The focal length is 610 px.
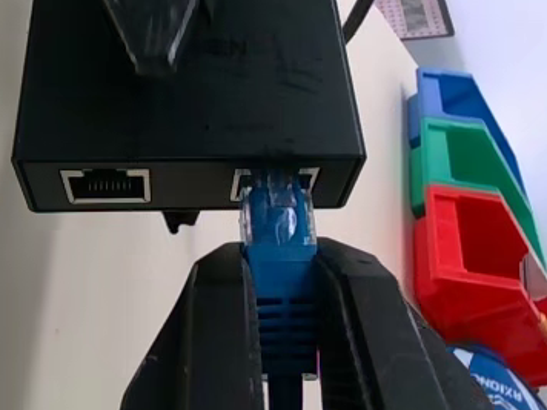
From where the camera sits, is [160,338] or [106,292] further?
[106,292]

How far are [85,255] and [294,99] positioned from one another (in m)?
0.13

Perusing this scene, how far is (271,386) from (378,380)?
28mm

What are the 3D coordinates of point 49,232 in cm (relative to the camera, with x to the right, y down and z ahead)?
(-7.9, 1.0, 20.7)

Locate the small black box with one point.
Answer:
(194, 69)

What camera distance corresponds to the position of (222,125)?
0.11 m

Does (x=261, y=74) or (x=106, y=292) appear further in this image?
(x=106, y=292)

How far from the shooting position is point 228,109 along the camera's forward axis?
0.11 metres

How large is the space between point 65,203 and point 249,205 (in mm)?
37

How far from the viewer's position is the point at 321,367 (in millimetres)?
85

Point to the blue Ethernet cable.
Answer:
[281, 244]

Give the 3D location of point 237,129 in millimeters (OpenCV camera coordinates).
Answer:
(-7, -14, 114)

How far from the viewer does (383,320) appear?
7.4 centimetres

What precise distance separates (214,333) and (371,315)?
1.9cm

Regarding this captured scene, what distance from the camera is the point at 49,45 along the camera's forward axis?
0.355 feet

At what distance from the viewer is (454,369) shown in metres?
0.07

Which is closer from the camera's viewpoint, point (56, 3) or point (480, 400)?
point (480, 400)

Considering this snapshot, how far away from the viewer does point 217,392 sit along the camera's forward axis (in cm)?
6.2

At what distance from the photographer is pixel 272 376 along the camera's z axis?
0.292 feet
